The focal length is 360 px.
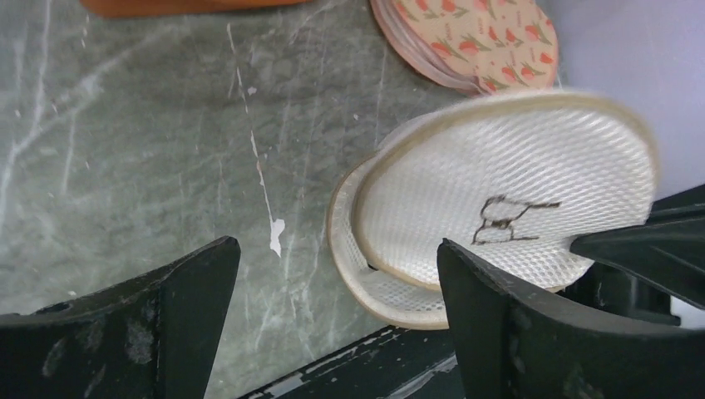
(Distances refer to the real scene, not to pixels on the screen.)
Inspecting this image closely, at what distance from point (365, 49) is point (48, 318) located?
0.391m

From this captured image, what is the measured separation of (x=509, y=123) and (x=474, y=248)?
91 mm

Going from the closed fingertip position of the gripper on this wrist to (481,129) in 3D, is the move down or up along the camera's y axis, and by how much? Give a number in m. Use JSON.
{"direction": "up", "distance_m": 0.048}

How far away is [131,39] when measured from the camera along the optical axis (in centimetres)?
27.8

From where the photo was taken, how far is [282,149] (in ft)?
1.099

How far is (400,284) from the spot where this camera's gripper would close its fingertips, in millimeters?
114

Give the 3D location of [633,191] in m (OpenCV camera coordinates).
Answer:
(0.138, -0.005, 0.174)

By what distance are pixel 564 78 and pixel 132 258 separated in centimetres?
71.3

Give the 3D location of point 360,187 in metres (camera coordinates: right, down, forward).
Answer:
(0.005, -0.007, 0.187)

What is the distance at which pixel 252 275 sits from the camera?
12.15 inches

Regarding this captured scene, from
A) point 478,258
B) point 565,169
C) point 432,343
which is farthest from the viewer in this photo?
point 432,343

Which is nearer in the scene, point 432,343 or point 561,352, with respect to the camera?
point 561,352

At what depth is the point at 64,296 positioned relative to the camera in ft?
0.789

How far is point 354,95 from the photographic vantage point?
0.385 metres

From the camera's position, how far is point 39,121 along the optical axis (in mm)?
243

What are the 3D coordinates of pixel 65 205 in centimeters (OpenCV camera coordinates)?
(-19.8, 0.3, 24.5)

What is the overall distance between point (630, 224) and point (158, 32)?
1.169 ft

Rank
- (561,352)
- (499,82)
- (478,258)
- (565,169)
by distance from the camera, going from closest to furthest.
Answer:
(561,352) < (478,258) < (565,169) < (499,82)

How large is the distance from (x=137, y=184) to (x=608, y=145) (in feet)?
0.975

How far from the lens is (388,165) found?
0.168 meters

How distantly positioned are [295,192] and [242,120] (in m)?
0.080

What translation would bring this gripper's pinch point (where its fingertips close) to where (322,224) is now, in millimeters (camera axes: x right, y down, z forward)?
(-22, 4, 199)

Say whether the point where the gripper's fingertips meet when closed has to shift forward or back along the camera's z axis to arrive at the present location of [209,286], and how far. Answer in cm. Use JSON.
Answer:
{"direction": "back", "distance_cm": 3.2}

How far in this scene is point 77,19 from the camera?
0.855ft

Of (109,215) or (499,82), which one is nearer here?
(109,215)

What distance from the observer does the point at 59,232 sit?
243mm
